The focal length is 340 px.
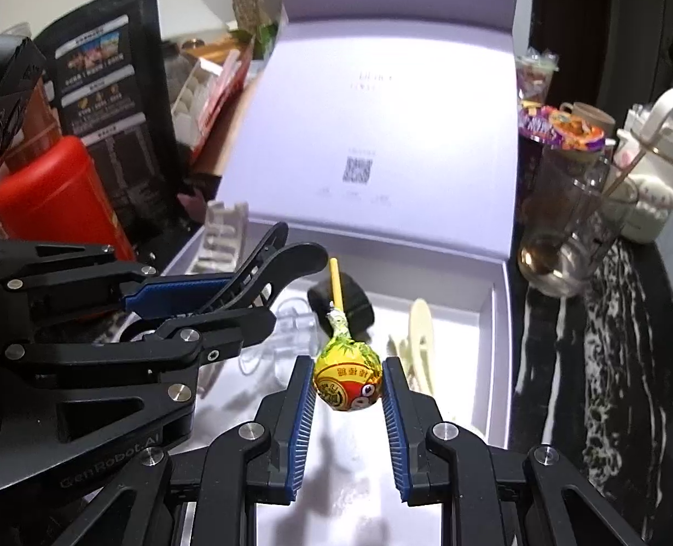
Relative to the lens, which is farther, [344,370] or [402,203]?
[402,203]

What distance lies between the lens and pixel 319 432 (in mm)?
186

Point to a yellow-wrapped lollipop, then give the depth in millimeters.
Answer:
(348, 379), 105 millimeters

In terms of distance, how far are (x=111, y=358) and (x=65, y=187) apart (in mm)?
199

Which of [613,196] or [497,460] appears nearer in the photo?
[497,460]

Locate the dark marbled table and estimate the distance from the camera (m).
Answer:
(624, 341), 0.205 m

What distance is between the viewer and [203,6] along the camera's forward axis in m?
0.37

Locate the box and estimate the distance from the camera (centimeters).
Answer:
(499, 320), 18.7 centimeters

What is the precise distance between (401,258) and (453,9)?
0.24 meters

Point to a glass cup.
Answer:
(569, 232)

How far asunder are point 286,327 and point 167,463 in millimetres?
177

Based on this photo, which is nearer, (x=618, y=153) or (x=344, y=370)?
(x=344, y=370)

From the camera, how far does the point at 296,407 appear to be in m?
0.09

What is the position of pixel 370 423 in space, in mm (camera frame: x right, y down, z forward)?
(20, 91, 188)

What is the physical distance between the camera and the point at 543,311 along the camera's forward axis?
0.781ft

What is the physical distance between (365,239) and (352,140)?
76 mm

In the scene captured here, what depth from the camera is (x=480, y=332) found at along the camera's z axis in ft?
0.73

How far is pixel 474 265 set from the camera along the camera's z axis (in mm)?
209

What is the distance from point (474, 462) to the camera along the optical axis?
0.211 ft

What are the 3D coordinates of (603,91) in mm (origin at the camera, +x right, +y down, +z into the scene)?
(2614, -1824, 2180)

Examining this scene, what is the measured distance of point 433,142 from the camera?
0.22m
